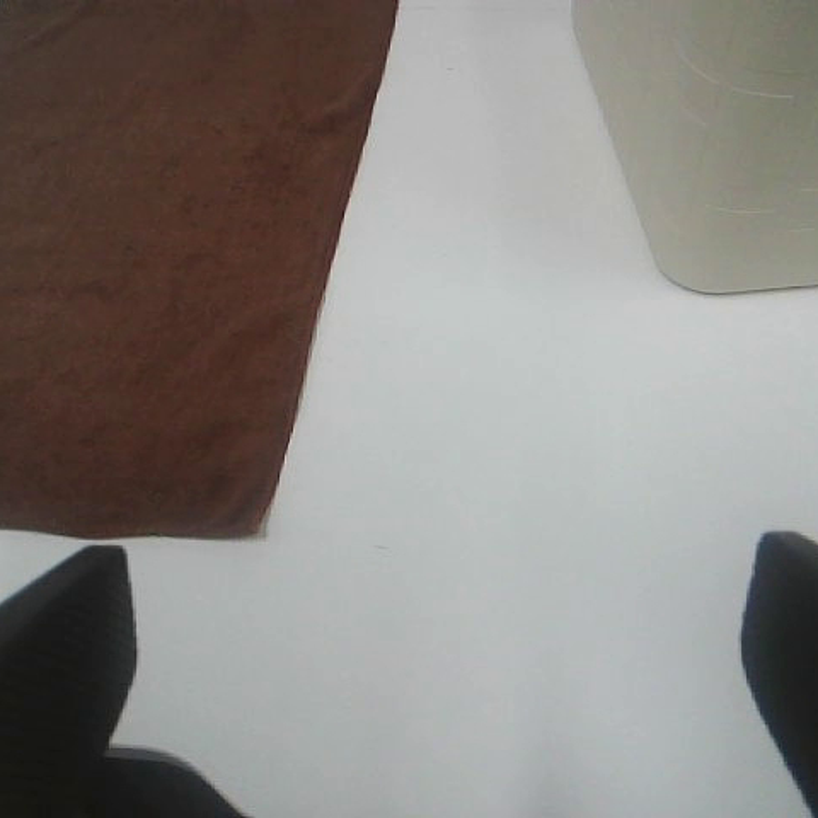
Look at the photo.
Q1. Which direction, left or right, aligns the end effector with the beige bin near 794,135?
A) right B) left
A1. A) right

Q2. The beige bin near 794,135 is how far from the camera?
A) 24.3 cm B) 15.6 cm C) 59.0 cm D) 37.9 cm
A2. D) 37.9 cm

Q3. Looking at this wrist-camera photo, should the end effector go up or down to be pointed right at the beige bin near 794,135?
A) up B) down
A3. A) up

